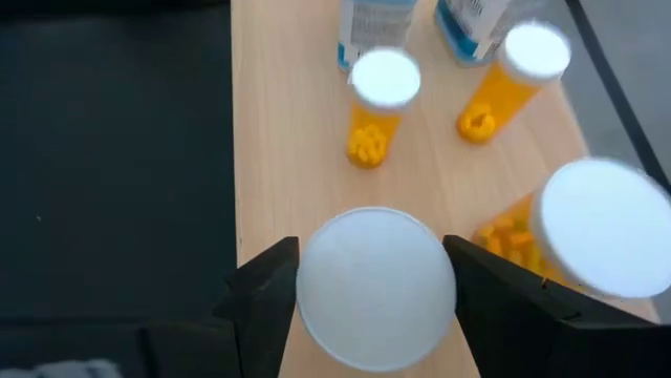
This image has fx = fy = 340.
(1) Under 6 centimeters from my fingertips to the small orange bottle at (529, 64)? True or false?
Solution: false
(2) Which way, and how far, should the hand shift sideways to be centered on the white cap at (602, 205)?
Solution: 7.5 centimeters right
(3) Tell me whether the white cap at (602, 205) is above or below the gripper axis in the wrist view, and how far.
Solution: 1.3 centimeters up
